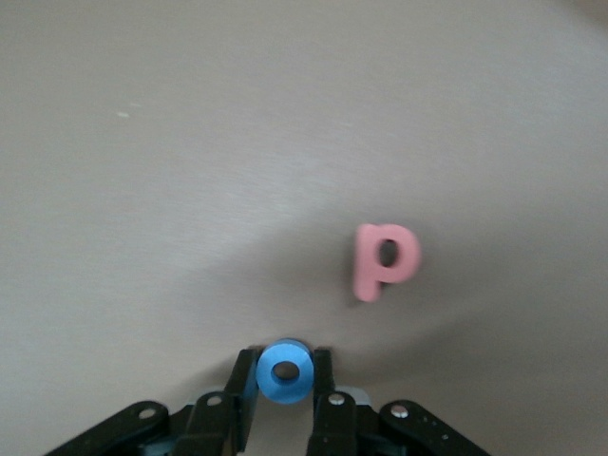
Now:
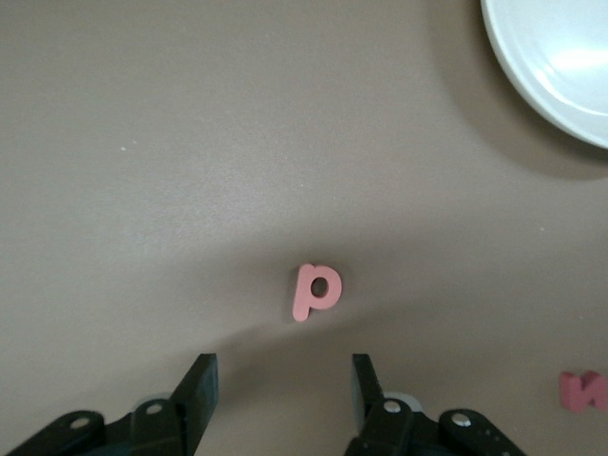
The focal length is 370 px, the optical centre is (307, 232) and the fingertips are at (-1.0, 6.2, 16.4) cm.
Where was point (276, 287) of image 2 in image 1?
[332, 262]
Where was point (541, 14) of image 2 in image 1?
out of view
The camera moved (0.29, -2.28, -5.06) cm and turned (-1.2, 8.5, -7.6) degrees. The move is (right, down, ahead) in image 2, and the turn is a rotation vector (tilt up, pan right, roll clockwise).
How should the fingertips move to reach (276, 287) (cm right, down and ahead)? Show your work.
Match in image 1: (332, 262)
Lens distortion: small
With the camera's turn undone = (332, 262) rotated by (1.2, -8.5, 7.6) degrees = (273, 254)
Parallax in y = 254 − 287 = -33 px
Pixels from centre = 254 − 232 = 22 px
Depth = (focal length × move down − pixels from centre × move ahead) ÷ parallax = (370 × (-2.28) − 22 × (-5.06)) ÷ (-33) = (-843.6 − (-111.32)) ÷ (-33) = -732.28 ÷ (-33) = 22.2 cm
Right of the camera = (x − centre x) × depth ÷ focal length = (276 − 307) × 22.2 ÷ 370 = -1.9 cm
Down from the camera = (y − centre y) × depth ÷ focal length = (287 − 232) × 22.2 ÷ 370 = 3.3 cm
From the fingertips = (right, down, depth) − fingertips = (-1.9, 3.3, 22.2) − (-1.0, 6.2, 16.4) = (-0.9, -2.9, 5.8) cm
Would closing now pinch that exact spot? no
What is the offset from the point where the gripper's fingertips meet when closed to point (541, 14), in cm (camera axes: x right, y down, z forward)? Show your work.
Match in image 1: out of view, so can't triangulate
Depth by eye ≈ 22.4 cm
Right of the camera ≈ 14.4 cm
Down from the camera ≈ -13.3 cm
From the fingertips = (right, down, depth) − fingertips = (14.4, -13.3, 22.4) − (-1.0, 6.2, 16.4) = (15.4, -19.5, 6.0) cm
Would closing now pinch that exact spot? no
